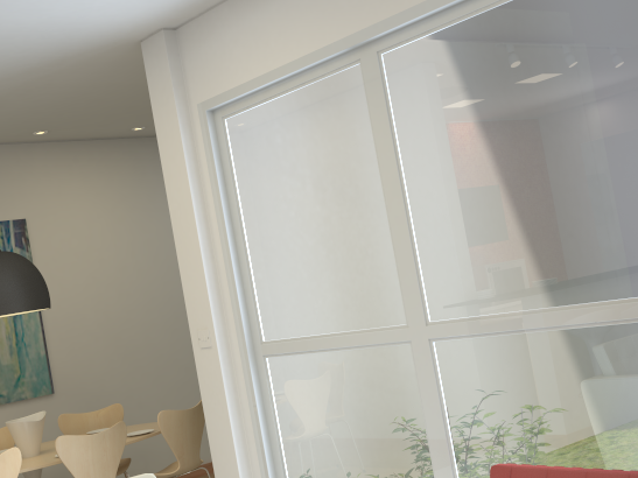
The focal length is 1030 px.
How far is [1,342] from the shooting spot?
8.35 m

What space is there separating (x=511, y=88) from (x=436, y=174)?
566mm

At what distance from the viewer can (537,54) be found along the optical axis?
434 centimetres

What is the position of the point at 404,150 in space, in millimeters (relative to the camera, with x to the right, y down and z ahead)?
(402, -418, 4950)

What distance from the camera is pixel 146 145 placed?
31.4 feet

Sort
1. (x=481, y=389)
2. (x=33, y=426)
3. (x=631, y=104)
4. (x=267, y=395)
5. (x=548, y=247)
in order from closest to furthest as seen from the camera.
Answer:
1. (x=631, y=104)
2. (x=548, y=247)
3. (x=481, y=389)
4. (x=267, y=395)
5. (x=33, y=426)

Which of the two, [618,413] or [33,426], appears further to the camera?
[33,426]

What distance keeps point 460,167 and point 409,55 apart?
1.95ft

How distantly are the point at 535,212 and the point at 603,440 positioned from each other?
0.98 metres

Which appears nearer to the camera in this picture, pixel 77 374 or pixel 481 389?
pixel 481 389

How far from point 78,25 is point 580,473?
3.75m

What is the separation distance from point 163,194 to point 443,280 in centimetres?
524

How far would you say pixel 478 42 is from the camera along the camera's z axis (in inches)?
179

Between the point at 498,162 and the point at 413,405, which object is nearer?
the point at 498,162

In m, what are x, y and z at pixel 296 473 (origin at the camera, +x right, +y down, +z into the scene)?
(-0.13, 1.33, 5.80)

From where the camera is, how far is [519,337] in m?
4.55

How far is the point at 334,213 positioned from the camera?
5.36 m

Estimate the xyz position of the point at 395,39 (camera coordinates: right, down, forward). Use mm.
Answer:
(359, -939, 4898)

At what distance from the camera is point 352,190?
17.2 feet

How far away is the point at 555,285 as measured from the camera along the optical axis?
4.39 meters

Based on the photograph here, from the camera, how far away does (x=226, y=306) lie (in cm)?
603

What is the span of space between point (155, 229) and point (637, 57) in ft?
20.2

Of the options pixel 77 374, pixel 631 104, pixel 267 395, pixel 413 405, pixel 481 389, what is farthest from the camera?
pixel 77 374
